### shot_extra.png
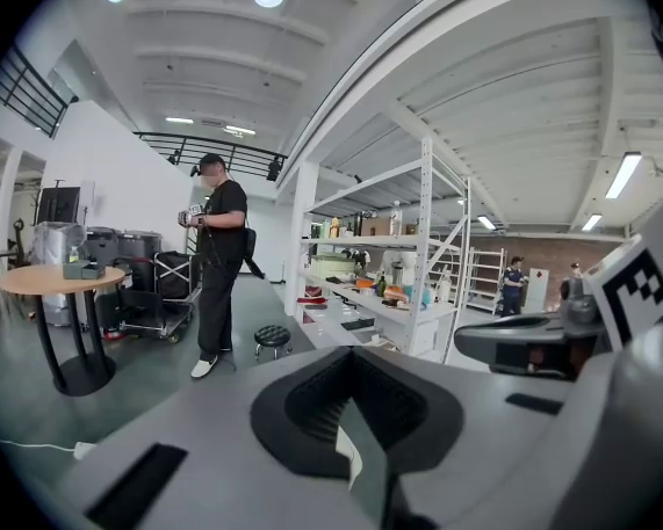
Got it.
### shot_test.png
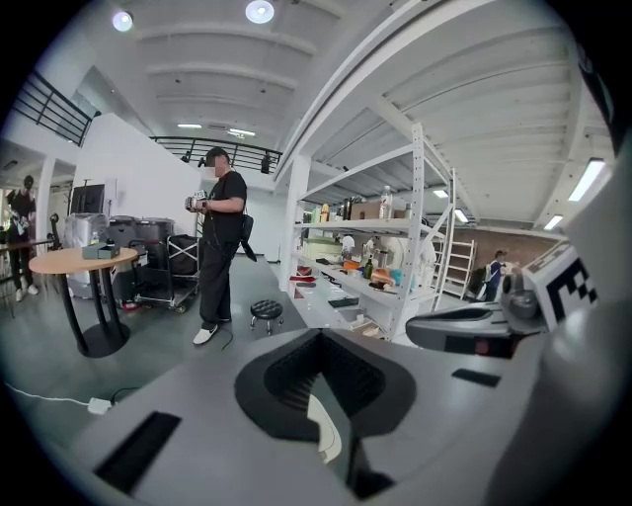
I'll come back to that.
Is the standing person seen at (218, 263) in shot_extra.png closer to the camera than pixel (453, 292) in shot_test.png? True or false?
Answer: true
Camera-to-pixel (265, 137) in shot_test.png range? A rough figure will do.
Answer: 5.5 metres
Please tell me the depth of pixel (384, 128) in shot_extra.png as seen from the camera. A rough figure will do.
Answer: 1.7 metres
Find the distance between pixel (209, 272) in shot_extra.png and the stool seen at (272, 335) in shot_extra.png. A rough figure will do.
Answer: 0.7 metres
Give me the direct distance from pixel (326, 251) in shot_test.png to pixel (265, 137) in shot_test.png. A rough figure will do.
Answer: 6.9 metres
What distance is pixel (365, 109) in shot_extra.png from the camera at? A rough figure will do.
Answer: 1.2 metres
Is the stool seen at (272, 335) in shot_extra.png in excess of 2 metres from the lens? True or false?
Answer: false
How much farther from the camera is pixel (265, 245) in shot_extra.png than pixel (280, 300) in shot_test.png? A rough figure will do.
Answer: 3.2 metres
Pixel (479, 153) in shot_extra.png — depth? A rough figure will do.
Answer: 1.6 metres
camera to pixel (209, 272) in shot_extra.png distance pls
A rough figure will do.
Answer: 1.2 metres
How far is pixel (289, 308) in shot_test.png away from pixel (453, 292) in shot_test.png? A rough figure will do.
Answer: 5.2 metres
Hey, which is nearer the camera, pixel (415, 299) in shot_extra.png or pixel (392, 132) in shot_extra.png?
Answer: pixel (415, 299) in shot_extra.png
